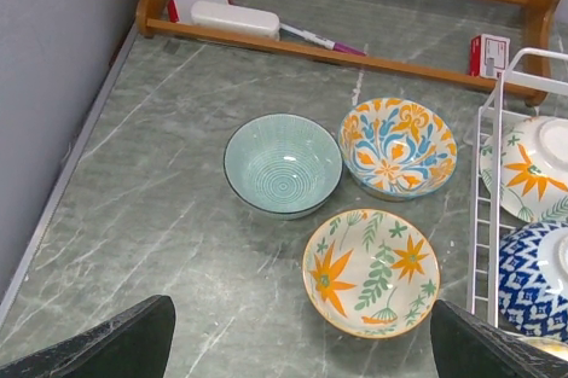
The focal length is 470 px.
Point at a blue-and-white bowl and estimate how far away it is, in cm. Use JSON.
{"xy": [562, 284], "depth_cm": 37.3}
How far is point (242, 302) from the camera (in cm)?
44.7
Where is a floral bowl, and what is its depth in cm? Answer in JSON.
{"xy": [371, 272], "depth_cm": 45.9}
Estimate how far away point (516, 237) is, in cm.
40.6
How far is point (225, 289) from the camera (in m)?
0.450
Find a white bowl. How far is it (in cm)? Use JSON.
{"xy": [551, 160], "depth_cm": 42.4}
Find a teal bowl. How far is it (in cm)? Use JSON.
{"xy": [283, 160], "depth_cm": 47.9}
